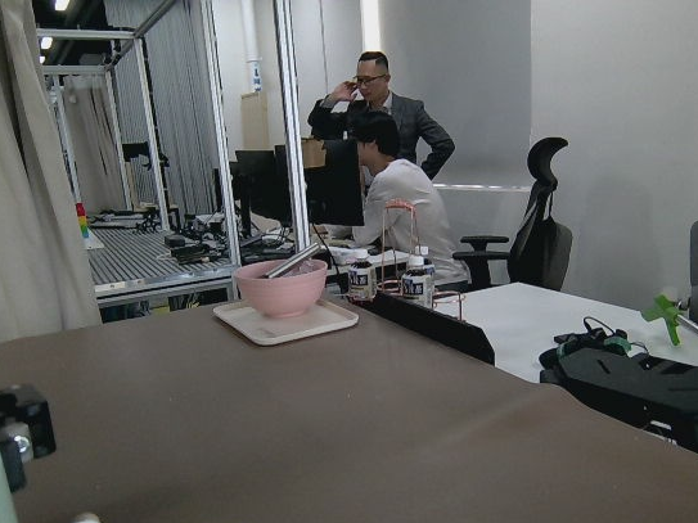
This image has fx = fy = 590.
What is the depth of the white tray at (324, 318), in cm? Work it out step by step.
Physical span ≈ 25.6 cm
Edge pixels: (229, 324), (357, 320)
Span in the image = √((357 − 229)² + (324 − 320)²) = 128 px
Depth = focal length × physical span / span in the image = 590 × 25.6 / 128 = 118.0 cm
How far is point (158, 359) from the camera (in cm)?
105.1
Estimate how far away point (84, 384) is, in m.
0.95
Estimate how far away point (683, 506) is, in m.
0.56
